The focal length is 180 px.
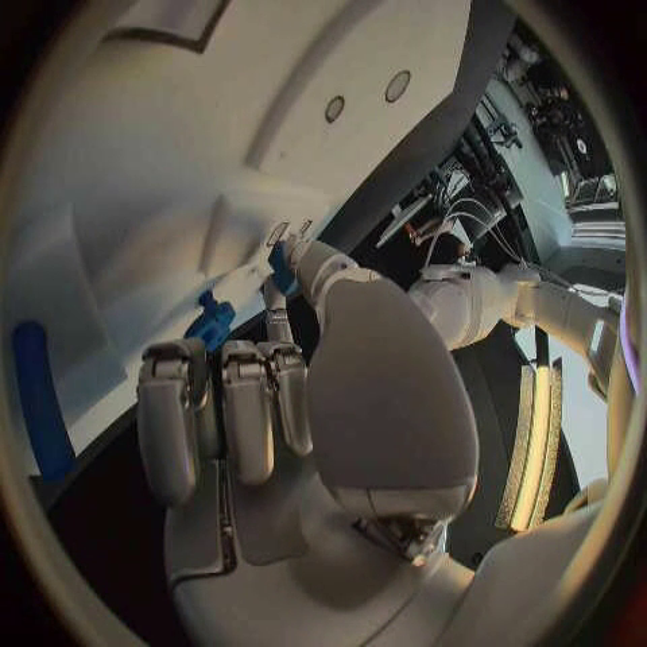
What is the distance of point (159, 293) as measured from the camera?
83 mm

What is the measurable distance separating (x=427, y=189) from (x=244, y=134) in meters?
1.53

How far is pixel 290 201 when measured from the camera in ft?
0.38

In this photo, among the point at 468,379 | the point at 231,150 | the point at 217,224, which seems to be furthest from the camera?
the point at 468,379

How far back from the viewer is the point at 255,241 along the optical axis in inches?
4.73

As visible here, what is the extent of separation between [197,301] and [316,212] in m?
0.12

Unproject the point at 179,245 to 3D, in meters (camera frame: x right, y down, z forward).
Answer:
(-0.072, -0.032, 0.074)

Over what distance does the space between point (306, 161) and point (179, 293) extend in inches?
4.15

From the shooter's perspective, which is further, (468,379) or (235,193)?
(468,379)

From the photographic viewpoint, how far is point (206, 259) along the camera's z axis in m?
0.10

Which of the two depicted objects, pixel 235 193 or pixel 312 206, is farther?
pixel 312 206

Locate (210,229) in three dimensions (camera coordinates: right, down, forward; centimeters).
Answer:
(-5.9, -4.1, 8.4)

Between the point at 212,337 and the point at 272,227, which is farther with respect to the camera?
the point at 212,337

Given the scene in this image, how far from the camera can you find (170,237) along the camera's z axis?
66mm

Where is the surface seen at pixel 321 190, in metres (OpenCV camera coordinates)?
(0.002, -0.087, 0.133)

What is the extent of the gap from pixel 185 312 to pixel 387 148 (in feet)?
0.73

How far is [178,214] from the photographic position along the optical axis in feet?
0.20

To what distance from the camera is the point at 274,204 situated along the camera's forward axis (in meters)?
0.10

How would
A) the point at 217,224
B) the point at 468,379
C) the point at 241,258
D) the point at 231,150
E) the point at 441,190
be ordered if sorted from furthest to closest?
the point at 468,379 → the point at 441,190 → the point at 241,258 → the point at 217,224 → the point at 231,150

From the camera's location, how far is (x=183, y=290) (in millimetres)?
103

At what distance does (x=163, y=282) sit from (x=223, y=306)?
8.5cm

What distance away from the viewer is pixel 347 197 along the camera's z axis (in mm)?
189

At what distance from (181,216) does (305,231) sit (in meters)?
0.12
